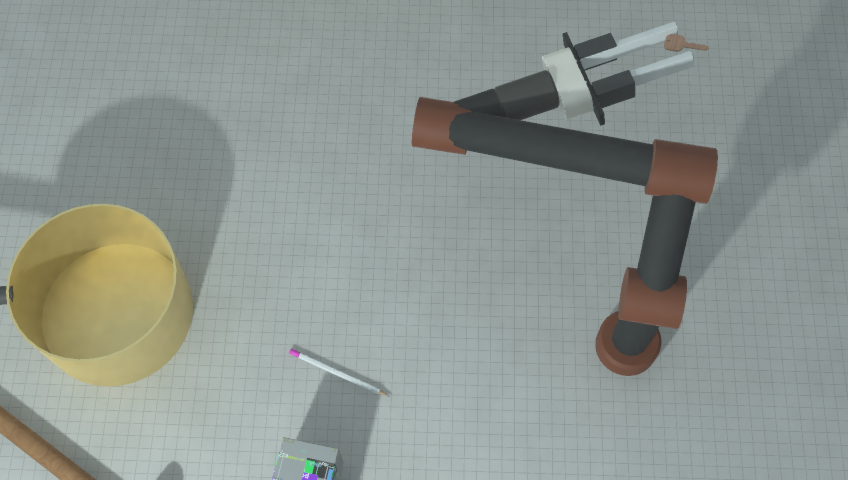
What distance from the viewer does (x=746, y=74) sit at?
60.41 inches

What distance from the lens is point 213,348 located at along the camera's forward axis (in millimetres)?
1380

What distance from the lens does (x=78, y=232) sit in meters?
1.377

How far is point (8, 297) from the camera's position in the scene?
4.217 feet

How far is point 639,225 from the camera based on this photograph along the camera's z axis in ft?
4.737

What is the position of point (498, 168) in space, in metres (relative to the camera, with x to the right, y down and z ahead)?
(0.101, -0.096, 1.478)

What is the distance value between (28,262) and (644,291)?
73.6 centimetres

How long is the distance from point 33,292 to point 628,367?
74.1cm

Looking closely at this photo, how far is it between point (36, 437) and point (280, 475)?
1.026 feet

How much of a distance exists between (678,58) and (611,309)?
0.331 meters

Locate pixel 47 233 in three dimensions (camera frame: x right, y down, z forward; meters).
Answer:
(-0.460, -0.008, 1.338)

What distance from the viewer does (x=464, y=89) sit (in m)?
1.527

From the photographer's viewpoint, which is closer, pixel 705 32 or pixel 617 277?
pixel 617 277

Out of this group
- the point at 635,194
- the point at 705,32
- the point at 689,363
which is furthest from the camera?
the point at 705,32

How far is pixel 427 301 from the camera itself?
4.604 feet

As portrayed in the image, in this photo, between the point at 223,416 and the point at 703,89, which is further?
the point at 703,89

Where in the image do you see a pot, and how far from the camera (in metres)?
(100, 294), 1.405 metres

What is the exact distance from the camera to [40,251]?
1349 mm
